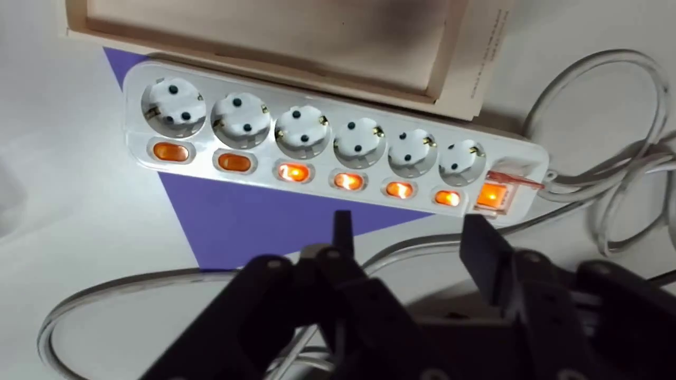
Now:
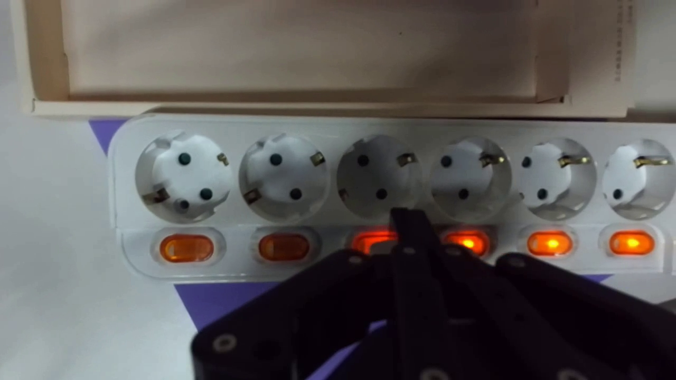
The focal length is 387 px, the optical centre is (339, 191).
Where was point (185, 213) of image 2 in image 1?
[170, 125]
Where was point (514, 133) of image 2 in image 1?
[394, 121]
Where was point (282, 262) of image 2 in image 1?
[232, 171]
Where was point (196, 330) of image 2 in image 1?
[167, 198]
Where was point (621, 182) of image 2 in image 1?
[459, 159]
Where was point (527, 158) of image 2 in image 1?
[404, 133]
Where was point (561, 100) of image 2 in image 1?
[433, 102]
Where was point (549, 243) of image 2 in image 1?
[399, 189]
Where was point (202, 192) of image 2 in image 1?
[183, 114]
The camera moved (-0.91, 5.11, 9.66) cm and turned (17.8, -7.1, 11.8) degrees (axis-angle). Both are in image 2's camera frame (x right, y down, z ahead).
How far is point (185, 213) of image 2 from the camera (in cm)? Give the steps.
Match in image 1: (170, 125)
Lens distortion: small
Corrected for the turn = (170, 125) rotated by (-17.8, 7.1, -11.8) degrees = (226, 276)
Shift in y = 276 − 213 = 63 px
Pixels from centre = 276 − 191 = 85 px
Depth = (focal length × move down − pixels from centre × move ahead) / shift = (387 × 5.11 − 85 × 9.66) / 63 = (1977.57 − 821.1) / 63 = 1156.47 / 63 = 18.4 cm
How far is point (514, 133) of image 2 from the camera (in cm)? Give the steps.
Match in image 1: (394, 121)
Lens distortion: small
Corrected for the turn = (394, 121) rotated by (-17.8, 7.1, -11.8) degrees = (440, 226)
Shift in y = 226 − 133 = 93 px
Pixels from centre = 226 − 191 = 35 px
Depth = (focal length × move down − pixels from centre × move ahead) / shift = (387 × 5.11 − 35 × 9.66) / 93 = (1977.57 − 338.1) / 93 = 1639.47 / 93 = 17.6 cm
